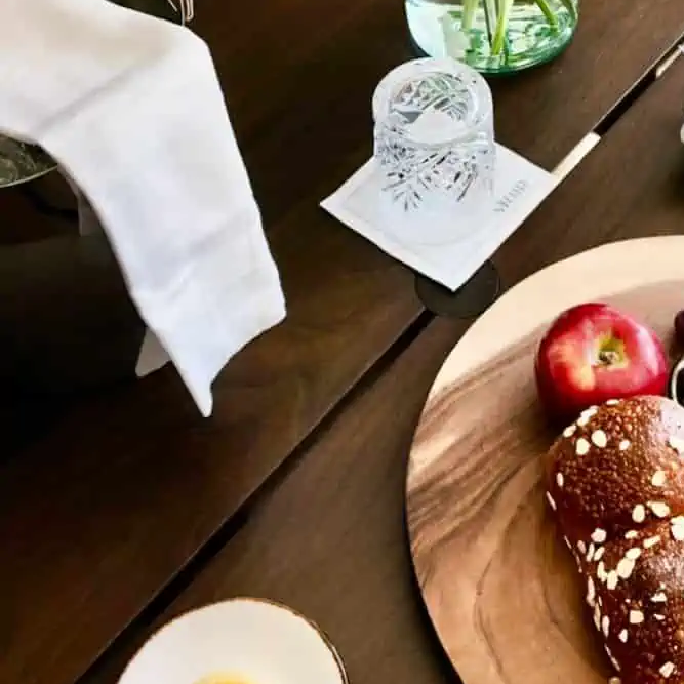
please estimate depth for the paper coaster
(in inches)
47.1 in
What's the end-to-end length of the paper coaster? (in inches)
5.8 in
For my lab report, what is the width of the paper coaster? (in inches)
3.8 in
